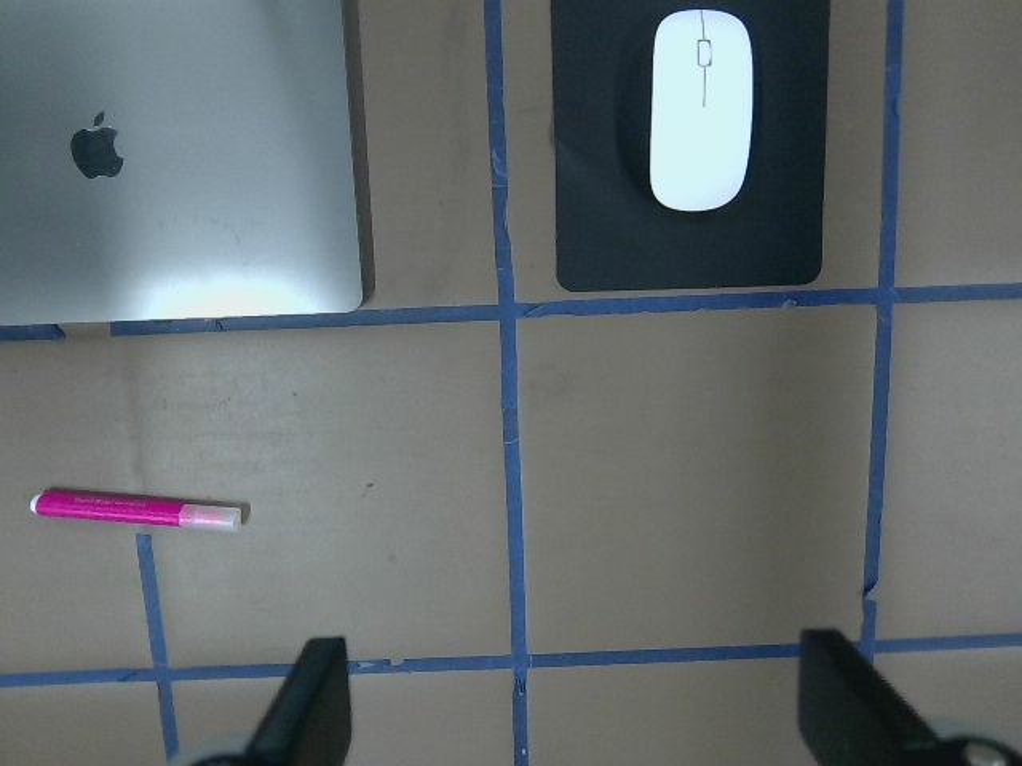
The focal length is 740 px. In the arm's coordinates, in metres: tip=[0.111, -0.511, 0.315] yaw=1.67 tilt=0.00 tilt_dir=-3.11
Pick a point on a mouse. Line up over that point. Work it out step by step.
Mouse: pixel (701, 109)
Spot straight below the gripper: (534, 418)
Gap right in the image ≈ 0.099 m
Gap up in the image ≈ 0.183 m
Image right, in the arm's axes = (cos(yaw), sin(yaw)) = (cos(1.67), sin(1.67)) = (-0.099, 0.995)
Image up, in the arm's axes = (-sin(yaw), cos(yaw)) = (-0.995, -0.099)
Move = gap right · image right + gap up · image up = 0.099 · (-0.099, 0.995) + 0.183 · (-0.995, -0.099) = (-0.192, 0.080) m
Target = tip + move = (0.111, -0.511) + (-0.192, 0.080) = (-0.081, -0.431) m
Distance to move = √((-0.192)² + 0.080²) = 0.208 m
Lined up to begin with (within 0.02 m)? 0.208 ≥ 0.02, so no
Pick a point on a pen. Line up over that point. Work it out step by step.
Pen: pixel (138, 511)
Spot straight below the gripper: (534, 418)
Gap right in the image ≈ -0.258 m
Gap up in the image ≈ -0.055 m
Image right, in the arm's axes = (cos(yaw), sin(yaw)) = (cos(1.67), sin(1.67)) = (-0.099, 0.995)
Image up, in the arm's axes = (-sin(yaw), cos(yaw)) = (-0.995, -0.099)
Move = gap right · image right + gap up · image up = -0.258 · (-0.099, 0.995) + (-0.055) · (-0.995, -0.099) = (0.080, -0.251) m
Target = tip + move = (0.111, -0.511) + (0.080, -0.251) = (0.191, -0.762) m
Distance to move = √(0.080² + (-0.251)²) = 0.263 m
Lined up to begin with (within 0.02 m)? 0.263 ≥ 0.02, so no
